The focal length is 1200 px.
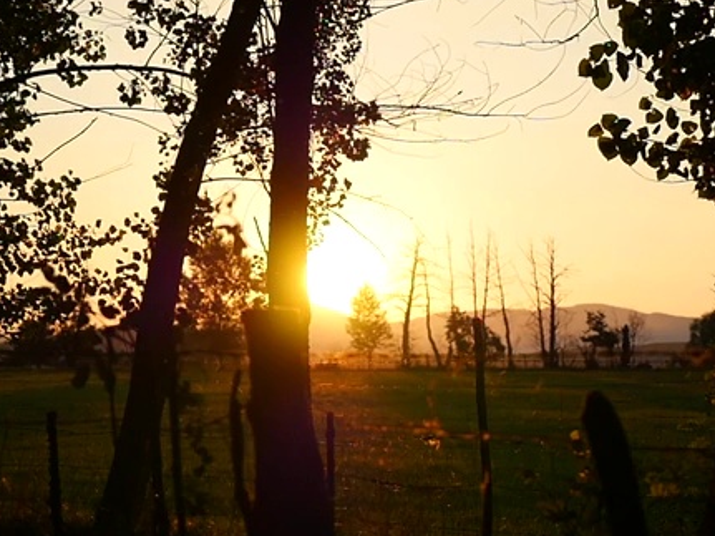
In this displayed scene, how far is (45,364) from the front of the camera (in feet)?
22.8

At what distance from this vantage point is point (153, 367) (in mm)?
7795

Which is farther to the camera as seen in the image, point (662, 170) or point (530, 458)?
point (530, 458)

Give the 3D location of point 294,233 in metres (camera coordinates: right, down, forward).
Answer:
(-0.64, -0.36, 12.26)

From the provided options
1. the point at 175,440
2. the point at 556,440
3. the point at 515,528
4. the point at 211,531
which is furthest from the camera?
the point at 515,528

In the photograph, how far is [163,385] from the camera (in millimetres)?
7617

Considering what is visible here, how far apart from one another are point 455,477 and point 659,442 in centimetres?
1163

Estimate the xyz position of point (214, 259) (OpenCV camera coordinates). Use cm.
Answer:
(-82, -5, 692)

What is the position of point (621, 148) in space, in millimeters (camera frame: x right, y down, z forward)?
(2601, -1178, 11781)

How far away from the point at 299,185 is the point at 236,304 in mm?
2241

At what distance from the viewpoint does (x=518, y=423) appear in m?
48.5

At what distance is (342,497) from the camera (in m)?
24.6

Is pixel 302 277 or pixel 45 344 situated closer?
pixel 45 344

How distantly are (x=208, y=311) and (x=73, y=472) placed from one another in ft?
78.6

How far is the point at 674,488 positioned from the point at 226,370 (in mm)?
2594

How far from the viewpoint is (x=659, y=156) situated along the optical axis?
12.2 m

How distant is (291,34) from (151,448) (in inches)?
162

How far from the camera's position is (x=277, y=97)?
11.7 metres

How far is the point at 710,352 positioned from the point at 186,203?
42.3 feet

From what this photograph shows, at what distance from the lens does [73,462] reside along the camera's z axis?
3329cm

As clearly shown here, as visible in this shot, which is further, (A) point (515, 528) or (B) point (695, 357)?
(A) point (515, 528)

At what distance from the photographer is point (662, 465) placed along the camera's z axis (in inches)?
270

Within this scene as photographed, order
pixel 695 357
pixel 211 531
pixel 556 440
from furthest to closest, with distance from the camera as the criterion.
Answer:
1. pixel 211 531
2. pixel 556 440
3. pixel 695 357
